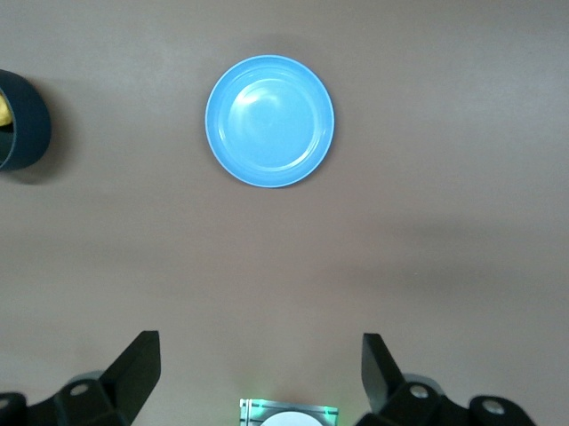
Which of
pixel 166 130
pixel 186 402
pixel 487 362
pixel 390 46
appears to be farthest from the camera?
pixel 186 402

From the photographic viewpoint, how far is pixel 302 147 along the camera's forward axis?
0.555 m

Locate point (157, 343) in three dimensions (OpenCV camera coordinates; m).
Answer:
(-0.056, 0.056, 0.149)

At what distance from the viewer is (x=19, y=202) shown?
60.0 cm

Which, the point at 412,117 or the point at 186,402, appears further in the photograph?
the point at 186,402

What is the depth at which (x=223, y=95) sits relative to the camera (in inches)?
21.04

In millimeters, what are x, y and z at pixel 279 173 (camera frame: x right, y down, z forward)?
(-12, -67, 562)

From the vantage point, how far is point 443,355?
25.30 inches

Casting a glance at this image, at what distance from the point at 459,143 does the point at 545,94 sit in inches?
5.70

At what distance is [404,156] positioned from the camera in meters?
0.559

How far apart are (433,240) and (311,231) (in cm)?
21.0

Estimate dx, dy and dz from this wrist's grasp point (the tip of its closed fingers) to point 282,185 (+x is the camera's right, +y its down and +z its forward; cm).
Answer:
(0.3, -10.7, 39.6)

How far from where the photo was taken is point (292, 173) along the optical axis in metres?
0.560

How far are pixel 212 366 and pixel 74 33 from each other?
2.048ft

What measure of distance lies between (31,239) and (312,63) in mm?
580

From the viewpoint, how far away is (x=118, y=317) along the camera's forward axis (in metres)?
0.649

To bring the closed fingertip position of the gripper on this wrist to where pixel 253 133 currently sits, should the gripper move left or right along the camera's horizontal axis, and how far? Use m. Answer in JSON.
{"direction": "left", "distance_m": 0.042}

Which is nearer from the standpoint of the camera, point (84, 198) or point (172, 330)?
point (84, 198)

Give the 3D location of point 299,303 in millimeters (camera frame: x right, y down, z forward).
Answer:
(23, 164, 628)

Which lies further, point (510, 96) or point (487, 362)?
point (487, 362)

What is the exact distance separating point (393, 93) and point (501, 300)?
16.34 inches

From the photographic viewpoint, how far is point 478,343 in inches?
24.94

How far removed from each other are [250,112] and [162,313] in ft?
1.323

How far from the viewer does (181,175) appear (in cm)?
58.0

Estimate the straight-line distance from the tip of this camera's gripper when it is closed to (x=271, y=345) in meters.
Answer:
0.524

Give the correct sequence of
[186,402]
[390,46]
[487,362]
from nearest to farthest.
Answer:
[390,46] < [487,362] < [186,402]

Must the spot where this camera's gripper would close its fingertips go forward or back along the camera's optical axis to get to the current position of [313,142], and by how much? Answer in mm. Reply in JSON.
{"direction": "forward", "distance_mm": 388}
